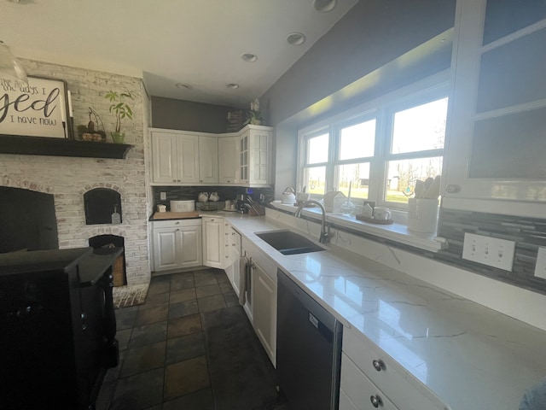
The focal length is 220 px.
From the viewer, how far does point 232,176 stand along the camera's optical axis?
3.55m

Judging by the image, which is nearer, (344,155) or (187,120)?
(344,155)

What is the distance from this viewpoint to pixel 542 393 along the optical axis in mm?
409

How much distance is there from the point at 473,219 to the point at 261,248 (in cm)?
123

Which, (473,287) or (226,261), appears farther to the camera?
(226,261)

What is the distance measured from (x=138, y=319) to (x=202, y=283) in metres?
0.89

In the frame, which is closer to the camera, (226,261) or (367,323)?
(367,323)

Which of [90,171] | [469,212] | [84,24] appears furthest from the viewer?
[90,171]

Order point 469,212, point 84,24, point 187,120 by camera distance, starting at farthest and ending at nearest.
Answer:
point 187,120, point 84,24, point 469,212

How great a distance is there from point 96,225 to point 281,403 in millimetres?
2735

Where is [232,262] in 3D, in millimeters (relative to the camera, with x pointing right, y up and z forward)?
(-506, -719, 2711)

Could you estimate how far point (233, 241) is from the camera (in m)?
2.63

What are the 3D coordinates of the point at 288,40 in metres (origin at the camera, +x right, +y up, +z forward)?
(0.14, 1.48, 1.95)

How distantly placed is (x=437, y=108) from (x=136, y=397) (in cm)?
269

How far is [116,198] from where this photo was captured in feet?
8.77

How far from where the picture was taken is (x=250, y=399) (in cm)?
141

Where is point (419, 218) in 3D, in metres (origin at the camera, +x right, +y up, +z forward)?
(0.83, -0.07, 1.22)

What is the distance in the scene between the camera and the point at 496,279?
853 millimetres

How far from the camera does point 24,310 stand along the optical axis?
101 centimetres

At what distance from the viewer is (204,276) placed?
3.20 m

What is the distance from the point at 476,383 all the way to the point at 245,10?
7.63ft

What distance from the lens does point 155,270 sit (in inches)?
123

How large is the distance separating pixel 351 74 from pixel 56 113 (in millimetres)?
3039
